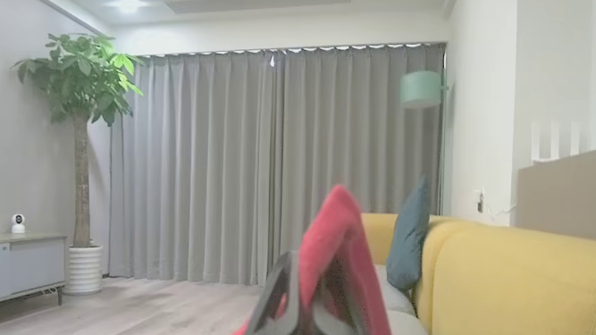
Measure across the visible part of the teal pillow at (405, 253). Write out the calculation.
Actual size ≈ 44.8 cm
Endpoints: (400, 289), (415, 187)
Size in pixels = √((415 - 400)² + (289 - 187)²) = 103 px
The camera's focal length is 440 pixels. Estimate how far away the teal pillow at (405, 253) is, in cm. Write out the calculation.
Distance from the camera = focal length × actual size / size in pixels = 440 × 44.8 / 103 = 191.4 cm
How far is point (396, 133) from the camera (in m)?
3.700
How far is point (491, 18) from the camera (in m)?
2.119
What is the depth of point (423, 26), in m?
3.595
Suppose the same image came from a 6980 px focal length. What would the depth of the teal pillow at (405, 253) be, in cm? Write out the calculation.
Distance from the camera = focal length × actual size / size in pixels = 6980 × 44.8 / 103 = 3036.0 cm
